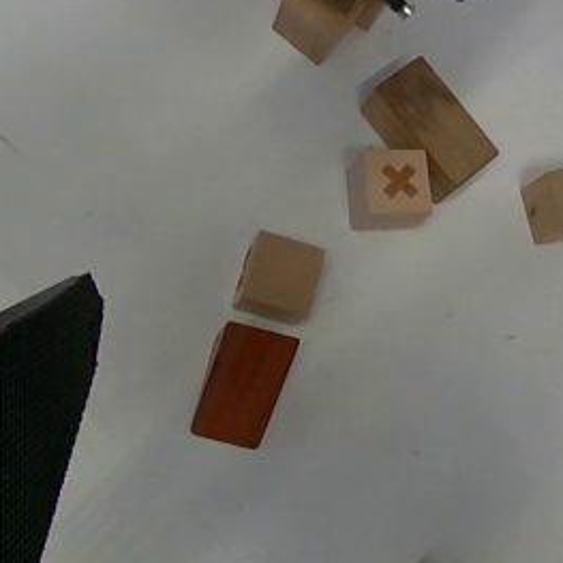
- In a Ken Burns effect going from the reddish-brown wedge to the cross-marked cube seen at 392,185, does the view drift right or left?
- Right.
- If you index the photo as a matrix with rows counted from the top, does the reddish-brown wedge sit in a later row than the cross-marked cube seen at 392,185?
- Yes.
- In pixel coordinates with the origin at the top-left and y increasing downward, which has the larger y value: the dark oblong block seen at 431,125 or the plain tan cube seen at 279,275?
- The plain tan cube.
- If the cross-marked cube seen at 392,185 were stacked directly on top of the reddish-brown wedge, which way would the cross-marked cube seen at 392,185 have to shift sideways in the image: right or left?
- Left.
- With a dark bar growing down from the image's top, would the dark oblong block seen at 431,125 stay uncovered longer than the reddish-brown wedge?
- No.
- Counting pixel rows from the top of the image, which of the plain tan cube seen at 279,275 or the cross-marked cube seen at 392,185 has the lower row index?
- The cross-marked cube.
